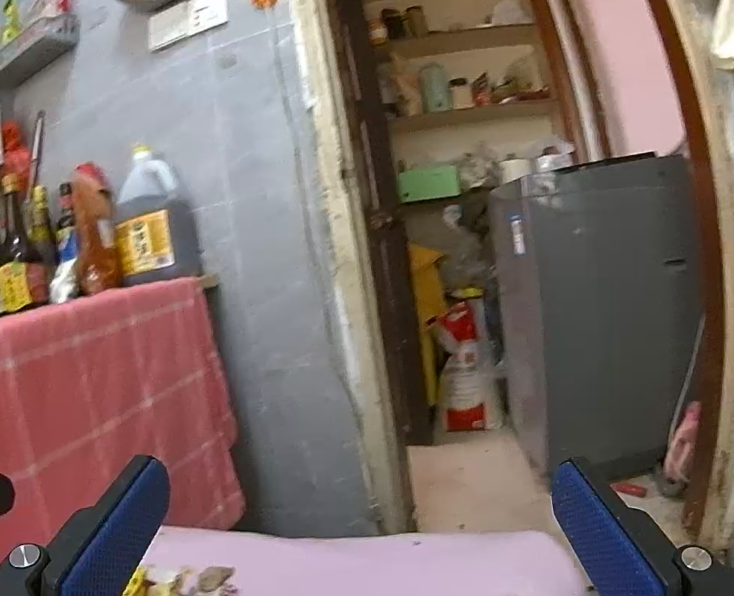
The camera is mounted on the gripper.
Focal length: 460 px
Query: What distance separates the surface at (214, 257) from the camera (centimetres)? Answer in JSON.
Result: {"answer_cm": 76.6}
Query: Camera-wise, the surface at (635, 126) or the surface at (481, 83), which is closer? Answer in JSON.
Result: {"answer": "surface at (635, 126)"}
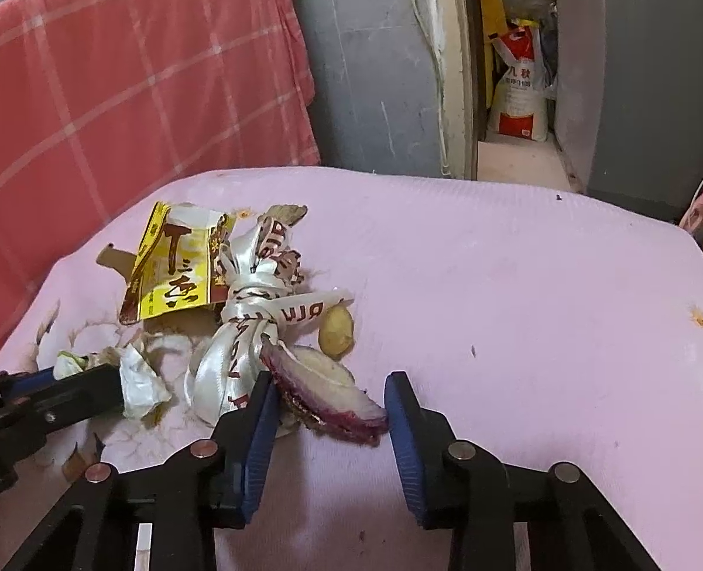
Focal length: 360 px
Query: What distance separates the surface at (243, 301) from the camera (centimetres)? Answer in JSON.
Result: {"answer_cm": 13.4}
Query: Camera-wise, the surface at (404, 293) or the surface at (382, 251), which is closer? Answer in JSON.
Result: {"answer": "surface at (404, 293)"}
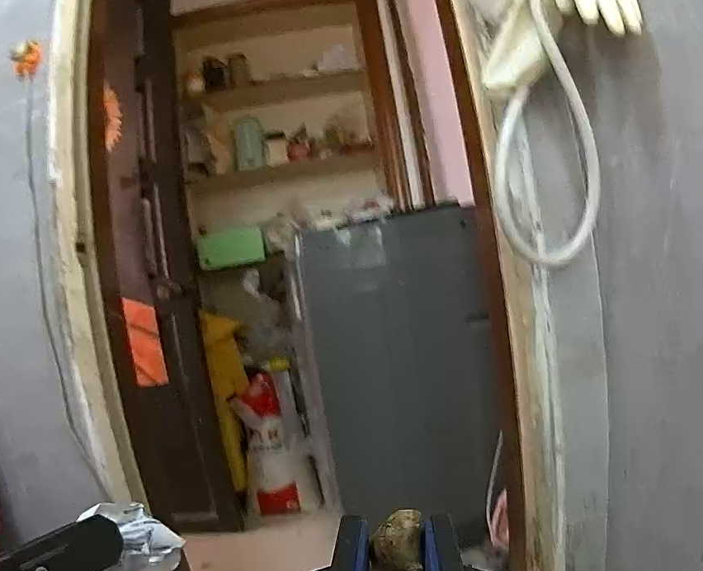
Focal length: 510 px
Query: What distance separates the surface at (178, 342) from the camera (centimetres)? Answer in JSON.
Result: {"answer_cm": 150.8}
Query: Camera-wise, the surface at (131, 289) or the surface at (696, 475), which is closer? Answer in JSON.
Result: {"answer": "surface at (696, 475)"}
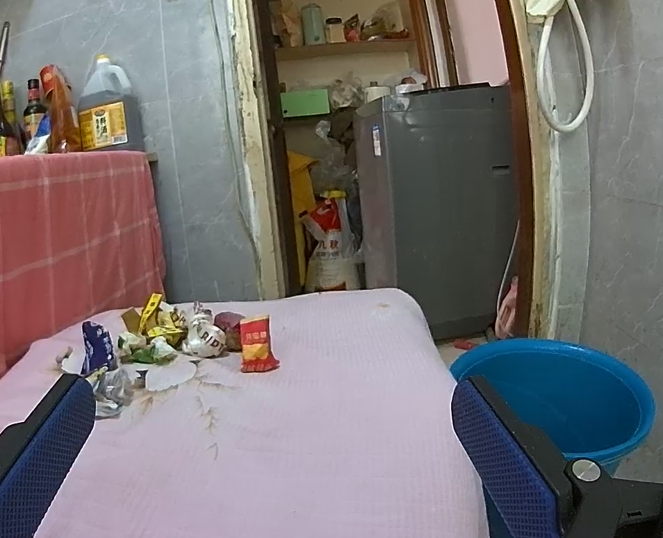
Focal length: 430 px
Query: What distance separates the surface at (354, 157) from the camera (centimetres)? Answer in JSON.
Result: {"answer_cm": 184.8}
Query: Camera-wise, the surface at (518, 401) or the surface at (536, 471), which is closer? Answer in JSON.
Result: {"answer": "surface at (536, 471)"}
